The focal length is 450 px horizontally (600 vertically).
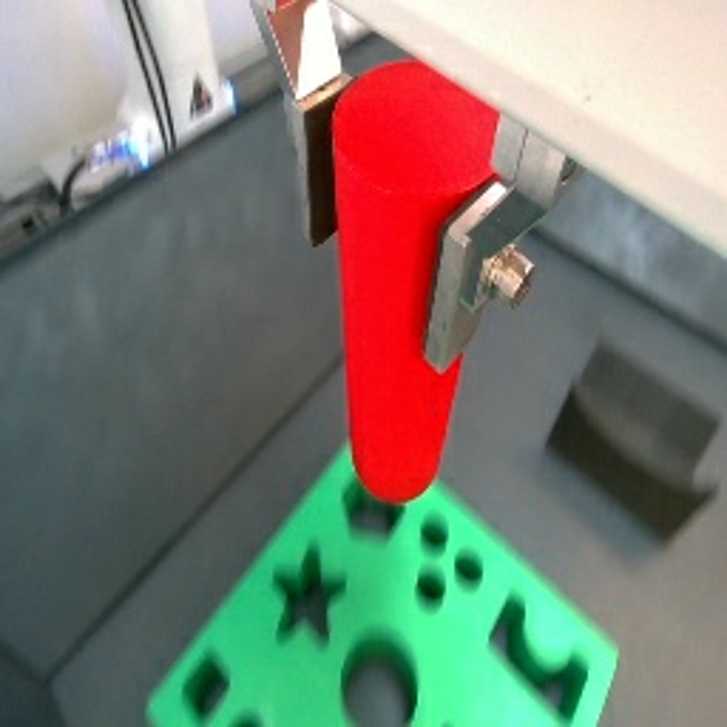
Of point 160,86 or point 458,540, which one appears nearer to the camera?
point 458,540

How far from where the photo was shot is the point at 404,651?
0.314m

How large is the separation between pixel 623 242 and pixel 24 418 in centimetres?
64.0

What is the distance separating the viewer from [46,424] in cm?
34.5

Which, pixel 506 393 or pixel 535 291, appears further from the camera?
pixel 535 291

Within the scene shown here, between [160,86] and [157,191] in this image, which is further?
[160,86]

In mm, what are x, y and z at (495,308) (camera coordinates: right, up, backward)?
(170, 53, -538)

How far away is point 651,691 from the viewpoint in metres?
0.339

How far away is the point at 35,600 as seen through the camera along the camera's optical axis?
13.36 inches

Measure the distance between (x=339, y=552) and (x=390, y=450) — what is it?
0.539ft

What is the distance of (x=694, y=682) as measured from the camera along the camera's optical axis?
1.122 feet

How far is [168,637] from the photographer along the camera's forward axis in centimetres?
36.0

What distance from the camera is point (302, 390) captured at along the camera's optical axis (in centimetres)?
46.7

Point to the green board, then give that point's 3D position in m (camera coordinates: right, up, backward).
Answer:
[254, 671], at (-0.069, -0.157, -0.303)

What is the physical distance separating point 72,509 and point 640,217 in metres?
0.645

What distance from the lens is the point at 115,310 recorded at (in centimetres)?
37.2

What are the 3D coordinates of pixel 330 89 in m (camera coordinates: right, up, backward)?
(-0.008, 0.065, -0.139)

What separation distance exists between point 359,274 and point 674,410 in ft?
1.397
